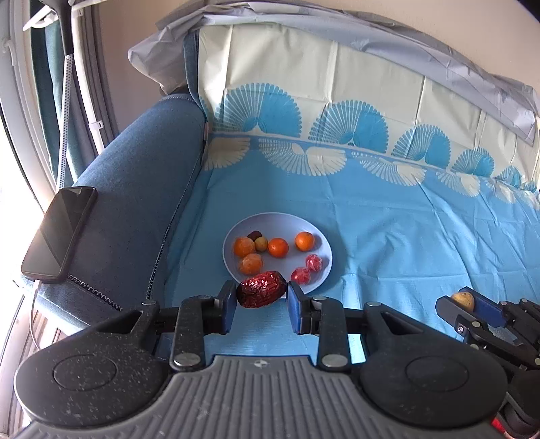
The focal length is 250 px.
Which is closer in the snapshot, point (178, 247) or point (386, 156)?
point (178, 247)

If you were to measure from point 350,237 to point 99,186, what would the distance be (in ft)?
1.589

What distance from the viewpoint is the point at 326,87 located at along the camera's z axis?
64.4 cm

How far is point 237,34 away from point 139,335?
75.9 centimetres

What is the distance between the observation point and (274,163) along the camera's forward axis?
0.690 meters

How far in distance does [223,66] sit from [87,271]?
0.632 metres

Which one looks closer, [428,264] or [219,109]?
[428,264]

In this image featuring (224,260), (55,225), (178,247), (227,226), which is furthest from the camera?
(227,226)

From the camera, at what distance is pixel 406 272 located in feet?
1.464

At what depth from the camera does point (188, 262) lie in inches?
16.78

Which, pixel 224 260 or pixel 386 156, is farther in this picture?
pixel 386 156

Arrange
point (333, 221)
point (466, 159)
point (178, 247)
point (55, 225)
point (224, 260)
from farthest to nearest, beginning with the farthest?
point (466, 159) > point (333, 221) > point (178, 247) > point (224, 260) > point (55, 225)

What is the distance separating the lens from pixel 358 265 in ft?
1.485

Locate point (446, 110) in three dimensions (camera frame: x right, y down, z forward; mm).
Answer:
(643, -405, 639)

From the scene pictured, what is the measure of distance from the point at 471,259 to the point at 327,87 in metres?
0.622

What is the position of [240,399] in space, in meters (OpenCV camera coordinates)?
(-0.005, 0.039, 0.047)

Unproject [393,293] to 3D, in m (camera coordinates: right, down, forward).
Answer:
(0.242, 0.126, 0.411)

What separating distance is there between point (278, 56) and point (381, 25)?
38.6cm

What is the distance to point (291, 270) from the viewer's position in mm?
438

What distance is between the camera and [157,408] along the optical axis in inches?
1.59

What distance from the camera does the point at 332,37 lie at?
0.543 m

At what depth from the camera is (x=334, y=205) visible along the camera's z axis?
58.5cm

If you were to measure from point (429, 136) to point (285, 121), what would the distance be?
0.518 meters
